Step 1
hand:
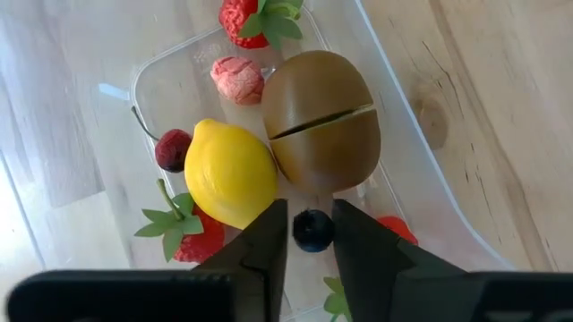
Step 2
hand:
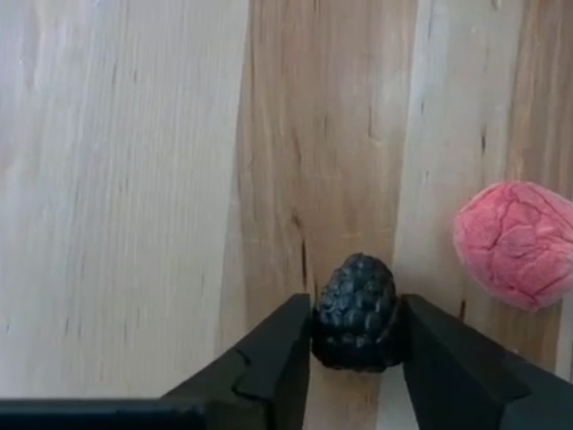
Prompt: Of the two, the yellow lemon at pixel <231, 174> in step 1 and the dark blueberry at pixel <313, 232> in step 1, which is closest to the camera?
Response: Looks like the dark blueberry.

